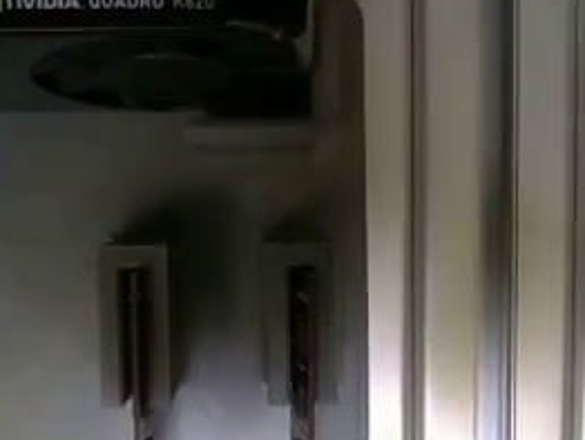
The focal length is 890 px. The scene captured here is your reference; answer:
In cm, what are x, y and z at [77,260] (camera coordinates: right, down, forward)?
(-5.1, 1.0, 20.6)

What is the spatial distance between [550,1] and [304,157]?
0.069 m

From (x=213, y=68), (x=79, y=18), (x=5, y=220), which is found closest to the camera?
(x=79, y=18)

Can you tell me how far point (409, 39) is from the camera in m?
0.212

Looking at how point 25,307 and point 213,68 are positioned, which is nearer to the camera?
point 213,68

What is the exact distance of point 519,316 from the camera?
0.215 metres

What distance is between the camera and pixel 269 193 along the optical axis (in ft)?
0.681

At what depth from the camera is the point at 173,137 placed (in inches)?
8.11

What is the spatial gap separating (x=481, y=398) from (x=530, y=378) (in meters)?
0.013

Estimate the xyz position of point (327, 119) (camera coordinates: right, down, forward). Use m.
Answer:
(0.008, -0.023, 0.208)

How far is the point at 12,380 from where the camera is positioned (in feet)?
0.678

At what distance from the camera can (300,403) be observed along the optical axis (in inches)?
7.53

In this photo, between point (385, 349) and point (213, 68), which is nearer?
point (213, 68)

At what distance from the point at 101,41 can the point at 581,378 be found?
0.145 meters

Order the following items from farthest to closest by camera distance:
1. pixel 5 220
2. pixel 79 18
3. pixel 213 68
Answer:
pixel 5 220, pixel 213 68, pixel 79 18

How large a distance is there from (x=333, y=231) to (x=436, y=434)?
5.6 centimetres

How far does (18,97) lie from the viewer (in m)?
0.175

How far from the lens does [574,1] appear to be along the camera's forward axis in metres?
0.213

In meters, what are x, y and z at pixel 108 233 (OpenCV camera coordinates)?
(-0.043, 0.003, 0.206)

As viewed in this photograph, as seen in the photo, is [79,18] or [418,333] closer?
[79,18]

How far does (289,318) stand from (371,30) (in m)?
0.072

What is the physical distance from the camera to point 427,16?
0.694ft

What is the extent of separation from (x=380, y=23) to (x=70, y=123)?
76mm
